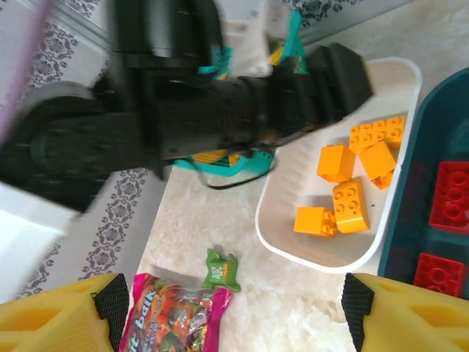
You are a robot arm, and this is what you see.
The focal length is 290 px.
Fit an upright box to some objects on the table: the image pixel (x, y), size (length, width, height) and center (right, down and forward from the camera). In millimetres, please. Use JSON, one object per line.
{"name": "small green toy", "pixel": [221, 272], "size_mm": [66, 59, 22], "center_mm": [-21, 151, 464]}

